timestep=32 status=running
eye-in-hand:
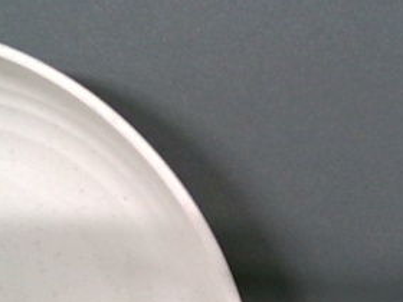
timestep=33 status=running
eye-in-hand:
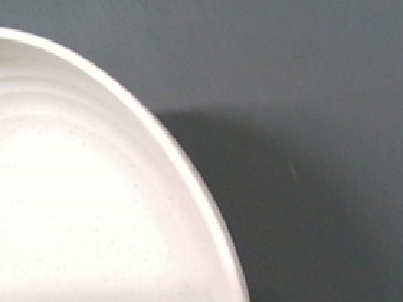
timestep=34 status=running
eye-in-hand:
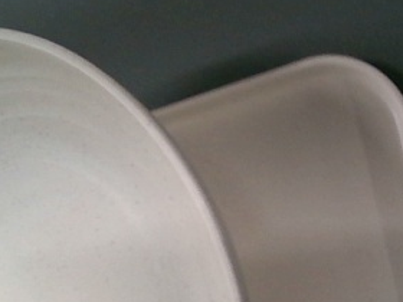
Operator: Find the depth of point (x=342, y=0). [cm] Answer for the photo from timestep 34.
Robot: about 22.6 centimeters
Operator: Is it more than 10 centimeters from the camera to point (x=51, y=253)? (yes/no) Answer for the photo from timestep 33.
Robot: yes
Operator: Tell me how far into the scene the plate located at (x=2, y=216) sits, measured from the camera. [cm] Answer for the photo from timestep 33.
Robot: about 21.9 centimeters
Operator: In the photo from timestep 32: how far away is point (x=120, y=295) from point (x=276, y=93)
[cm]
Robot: about 8.1 centimeters
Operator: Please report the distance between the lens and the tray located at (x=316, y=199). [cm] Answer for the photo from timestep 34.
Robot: about 22.9 centimeters
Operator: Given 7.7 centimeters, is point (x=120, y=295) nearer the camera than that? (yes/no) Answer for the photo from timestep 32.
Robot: no
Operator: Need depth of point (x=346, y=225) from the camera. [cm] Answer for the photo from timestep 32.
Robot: about 16.6 centimeters
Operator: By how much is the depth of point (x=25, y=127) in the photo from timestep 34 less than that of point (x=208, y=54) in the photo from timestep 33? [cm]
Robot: 9.1 centimeters
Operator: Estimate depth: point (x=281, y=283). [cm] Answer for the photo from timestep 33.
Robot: about 26.6 centimeters
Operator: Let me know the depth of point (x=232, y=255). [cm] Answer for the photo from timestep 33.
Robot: about 15.6 centimeters
